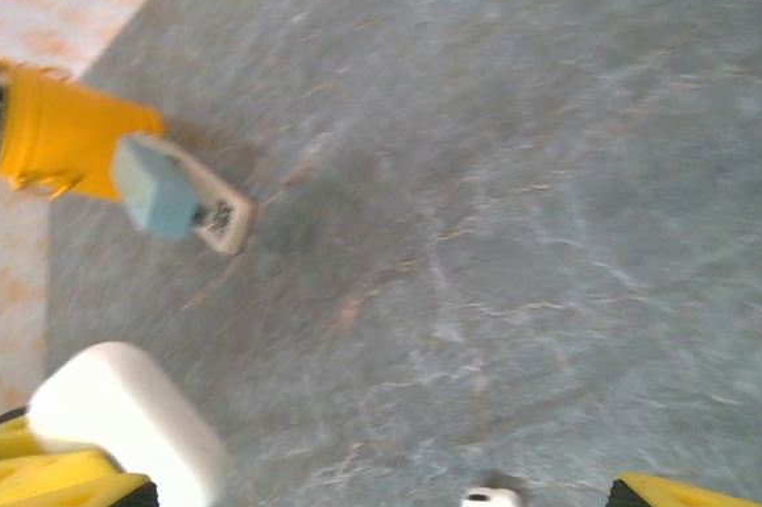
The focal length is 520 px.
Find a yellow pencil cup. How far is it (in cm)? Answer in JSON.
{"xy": [62, 127], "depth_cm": 39.4}
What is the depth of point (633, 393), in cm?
18.3
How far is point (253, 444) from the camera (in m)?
0.333
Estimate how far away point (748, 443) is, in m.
0.160
